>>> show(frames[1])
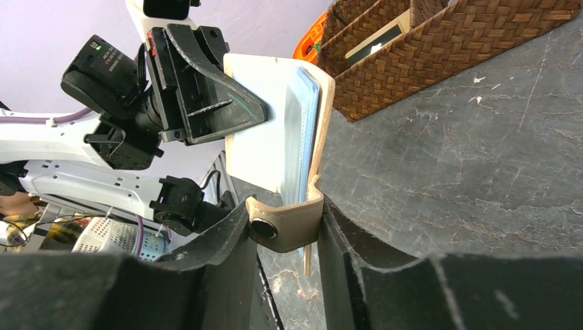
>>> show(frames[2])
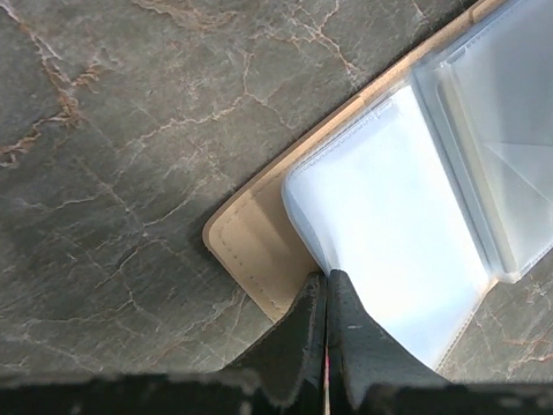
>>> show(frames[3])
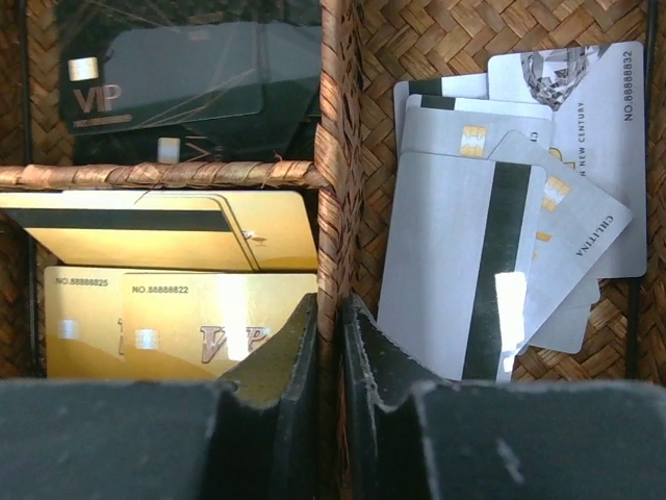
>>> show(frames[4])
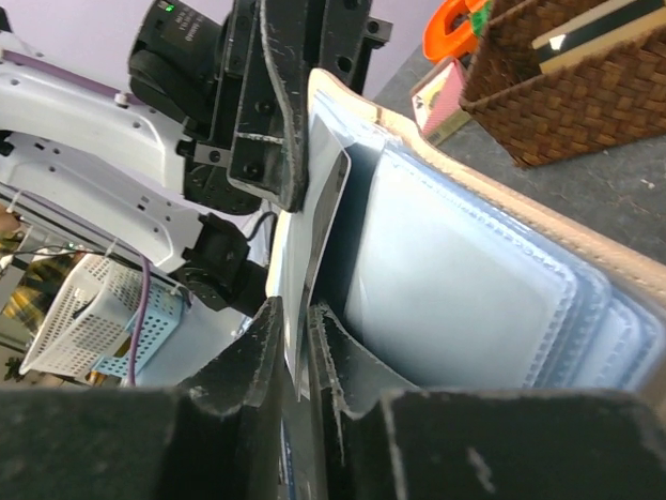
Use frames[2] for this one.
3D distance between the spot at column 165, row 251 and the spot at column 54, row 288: 2.6 centimetres
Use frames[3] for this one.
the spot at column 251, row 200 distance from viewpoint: 14.6 centimetres
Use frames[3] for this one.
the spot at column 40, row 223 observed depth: 16.8 centimetres
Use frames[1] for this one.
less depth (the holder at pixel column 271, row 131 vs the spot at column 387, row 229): The holder at pixel column 271, row 131
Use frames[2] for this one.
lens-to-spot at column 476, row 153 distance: 15.4 centimetres
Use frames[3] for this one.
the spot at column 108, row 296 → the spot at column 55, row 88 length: 9.5 centimetres
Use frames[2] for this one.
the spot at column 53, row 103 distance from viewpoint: 10.9 centimetres
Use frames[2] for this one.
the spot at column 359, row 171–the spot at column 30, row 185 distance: 8.3 centimetres
